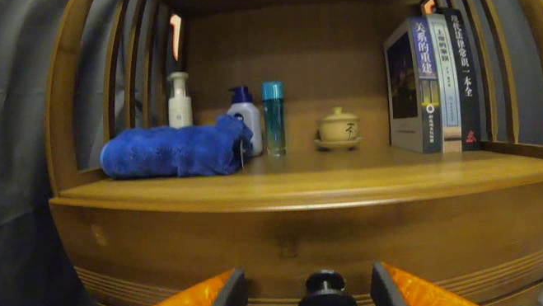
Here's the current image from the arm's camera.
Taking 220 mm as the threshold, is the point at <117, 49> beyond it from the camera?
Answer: yes
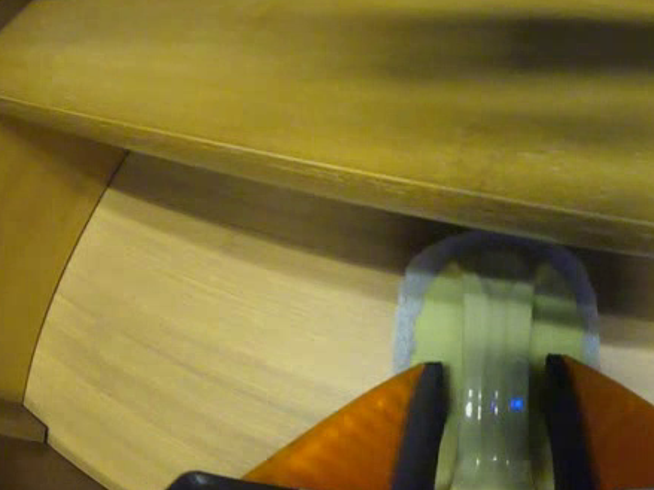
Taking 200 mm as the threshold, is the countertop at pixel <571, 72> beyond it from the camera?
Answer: no
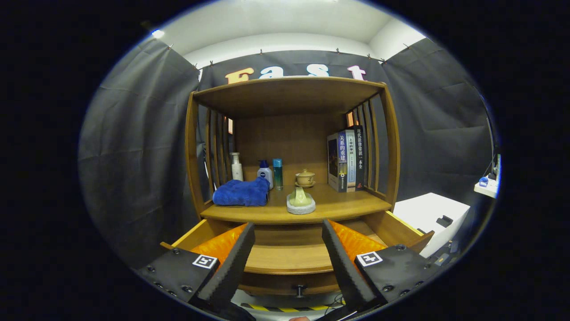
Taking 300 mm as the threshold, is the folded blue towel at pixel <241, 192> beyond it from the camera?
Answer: yes
